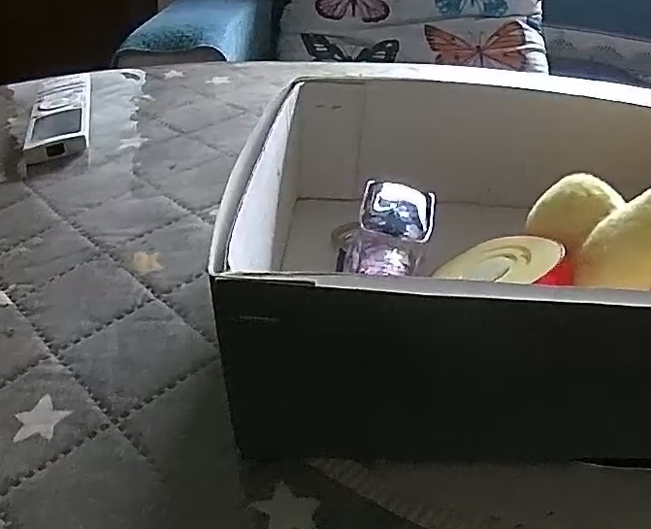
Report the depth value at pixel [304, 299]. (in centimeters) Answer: About 19.2cm
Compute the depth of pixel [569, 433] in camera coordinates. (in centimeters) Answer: About 21.4cm
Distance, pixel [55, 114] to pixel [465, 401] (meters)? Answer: About 0.414m
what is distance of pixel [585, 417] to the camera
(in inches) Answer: About 8.2in
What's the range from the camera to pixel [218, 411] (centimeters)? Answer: About 25.4cm
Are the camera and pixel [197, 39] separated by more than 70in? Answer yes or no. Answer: No
